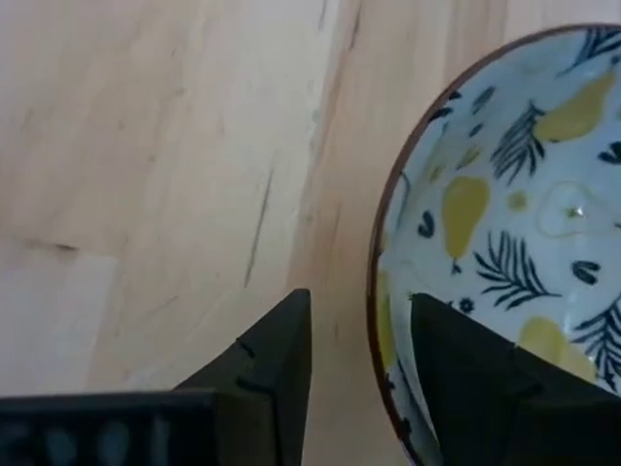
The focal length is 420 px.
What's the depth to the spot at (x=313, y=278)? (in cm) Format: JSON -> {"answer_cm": 12.7}
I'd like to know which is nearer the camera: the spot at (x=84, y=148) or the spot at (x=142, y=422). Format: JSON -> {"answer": "spot at (x=142, y=422)"}
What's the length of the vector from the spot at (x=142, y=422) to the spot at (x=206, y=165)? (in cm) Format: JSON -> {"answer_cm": 9.4}
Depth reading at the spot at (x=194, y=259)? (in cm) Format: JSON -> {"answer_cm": 11.7}
